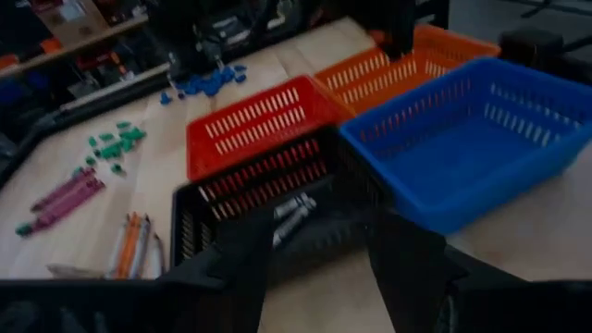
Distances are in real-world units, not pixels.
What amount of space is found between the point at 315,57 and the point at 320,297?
42.8cm

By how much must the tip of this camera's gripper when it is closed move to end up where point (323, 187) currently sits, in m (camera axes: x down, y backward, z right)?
(-0.002, -0.177, 0.014)

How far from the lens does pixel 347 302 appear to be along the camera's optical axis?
8.03 inches

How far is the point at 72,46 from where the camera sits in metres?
2.227

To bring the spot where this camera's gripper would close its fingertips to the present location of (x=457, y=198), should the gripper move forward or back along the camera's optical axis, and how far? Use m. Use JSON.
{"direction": "forward", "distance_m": 0.067}

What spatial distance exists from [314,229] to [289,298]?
0.198 feet

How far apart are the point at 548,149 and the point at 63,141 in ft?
2.469

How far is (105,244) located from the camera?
32.4 centimetres

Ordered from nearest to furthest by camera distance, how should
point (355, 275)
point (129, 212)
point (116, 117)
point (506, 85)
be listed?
point (355, 275) < point (506, 85) < point (129, 212) < point (116, 117)

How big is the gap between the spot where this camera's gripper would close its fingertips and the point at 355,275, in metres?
0.126

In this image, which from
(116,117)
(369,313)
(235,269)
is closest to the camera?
(235,269)

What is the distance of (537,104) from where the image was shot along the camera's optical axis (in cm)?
23.4

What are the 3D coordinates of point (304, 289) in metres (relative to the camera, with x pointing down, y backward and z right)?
(0.088, -0.220, 0.005)

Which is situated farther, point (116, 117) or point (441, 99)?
point (116, 117)

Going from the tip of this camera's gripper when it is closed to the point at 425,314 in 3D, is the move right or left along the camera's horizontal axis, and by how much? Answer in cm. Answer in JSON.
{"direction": "right", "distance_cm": 1.9}

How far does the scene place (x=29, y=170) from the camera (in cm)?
53.5

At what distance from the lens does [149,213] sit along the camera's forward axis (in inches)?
13.43

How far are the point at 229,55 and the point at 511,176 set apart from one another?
58.5 cm

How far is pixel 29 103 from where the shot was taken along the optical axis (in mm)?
2436

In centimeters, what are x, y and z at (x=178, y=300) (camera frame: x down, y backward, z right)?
(1.5, -3.5, -1.4)

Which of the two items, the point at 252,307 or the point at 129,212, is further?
the point at 129,212

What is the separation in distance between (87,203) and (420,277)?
452 millimetres

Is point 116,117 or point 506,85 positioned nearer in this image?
point 506,85

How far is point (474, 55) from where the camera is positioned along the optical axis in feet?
0.973

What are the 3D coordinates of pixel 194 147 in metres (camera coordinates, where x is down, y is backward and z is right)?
(-0.023, -0.319, -0.110)

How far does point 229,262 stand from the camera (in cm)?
6.4

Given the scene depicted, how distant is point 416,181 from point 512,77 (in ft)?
0.379
